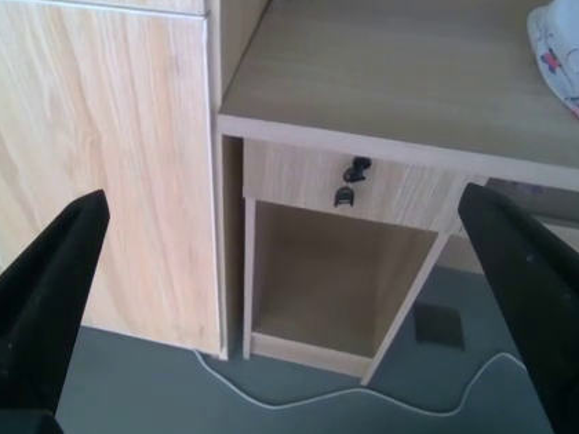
Query: What's the range from the camera to pixel [378, 350]? A rough figure will do.
Result: Roughly 0.90 metres
Query: What's the range from the camera to pixel [313, 188]? A rough figure will do.
Result: Roughly 0.60 metres
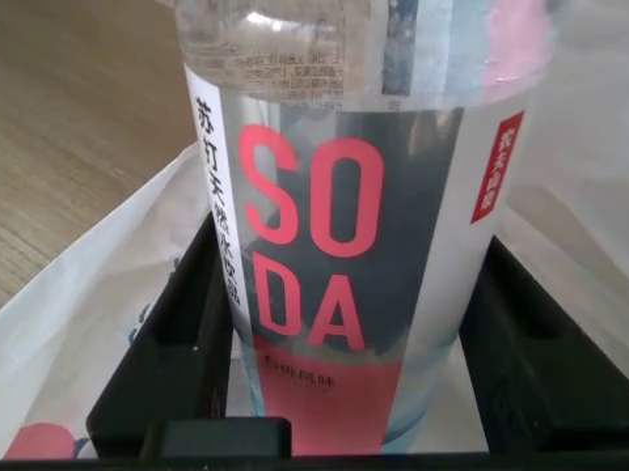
Query: What's the range from the camera to pixel [71, 147]? A rough figure will do.
Result: Roughly 0.27 metres
Query: What's the range from the camera to pixel [13, 353]? A rough figure will do.
Result: Roughly 0.18 metres
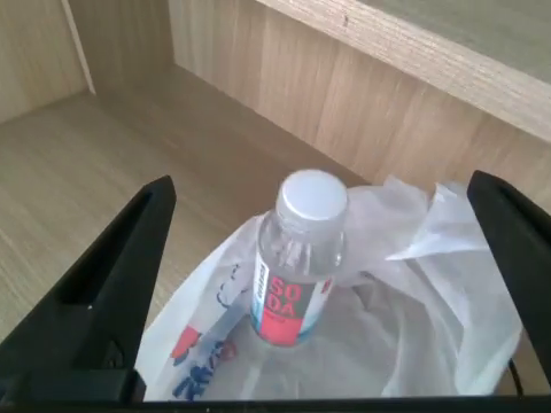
Query: What's the range from the camera to pixel [80, 33]? A rough figure will do.
Result: Roughly 0.50 metres
Query: What's the range from the camera to pixel [526, 301]? A rough figure will do.
Result: Roughly 0.09 metres
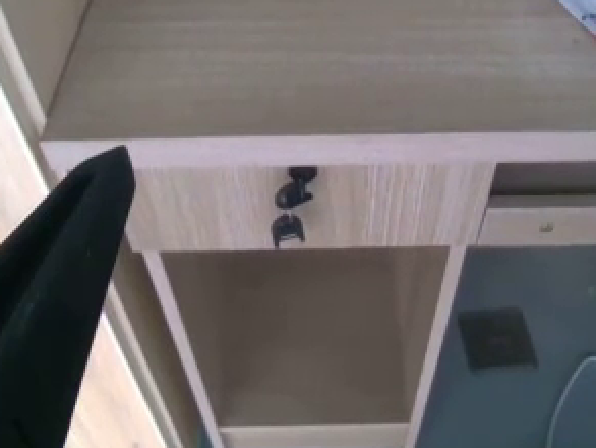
Query: What's the range from the camera to pixel [566, 345]? A rough figure will do.
Result: Roughly 1.11 metres
Query: What's the range from the camera to pixel [218, 263]? A rough figure will do.
Result: Roughly 0.94 metres
